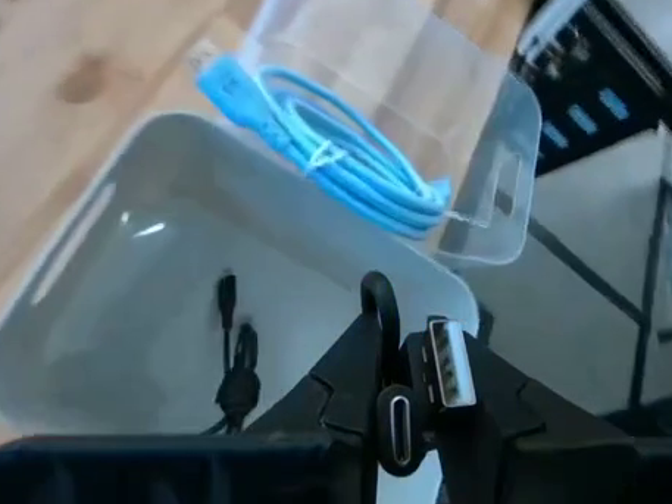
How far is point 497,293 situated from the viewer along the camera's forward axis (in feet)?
5.71

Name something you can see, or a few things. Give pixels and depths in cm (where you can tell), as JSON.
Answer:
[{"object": "grey bin", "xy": [102, 297], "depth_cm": 25.2}, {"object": "blue cable", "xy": [321, 144]}]

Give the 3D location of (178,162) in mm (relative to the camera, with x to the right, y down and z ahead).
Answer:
(-81, -46, 249)

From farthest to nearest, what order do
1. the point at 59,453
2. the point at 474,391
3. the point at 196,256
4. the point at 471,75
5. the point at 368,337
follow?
the point at 471,75 → the point at 196,256 → the point at 368,337 → the point at 474,391 → the point at 59,453

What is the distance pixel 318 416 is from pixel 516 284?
74.02 inches

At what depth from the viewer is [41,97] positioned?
0.26m

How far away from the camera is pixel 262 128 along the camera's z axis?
8.66 inches

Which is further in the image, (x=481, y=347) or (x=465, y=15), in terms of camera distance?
(x=465, y=15)

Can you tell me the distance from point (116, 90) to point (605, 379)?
7.085 feet

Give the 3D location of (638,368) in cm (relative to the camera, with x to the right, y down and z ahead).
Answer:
(135.6, 52.0, 205.5)

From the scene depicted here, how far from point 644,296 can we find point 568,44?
6.883 feet

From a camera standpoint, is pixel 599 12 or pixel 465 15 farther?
pixel 599 12

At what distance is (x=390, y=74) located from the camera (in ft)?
1.27

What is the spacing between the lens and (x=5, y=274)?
9.31 inches

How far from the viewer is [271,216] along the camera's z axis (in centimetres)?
26.7

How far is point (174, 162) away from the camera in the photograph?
0.25m

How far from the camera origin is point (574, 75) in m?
0.59

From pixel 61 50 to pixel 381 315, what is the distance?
0.27 metres
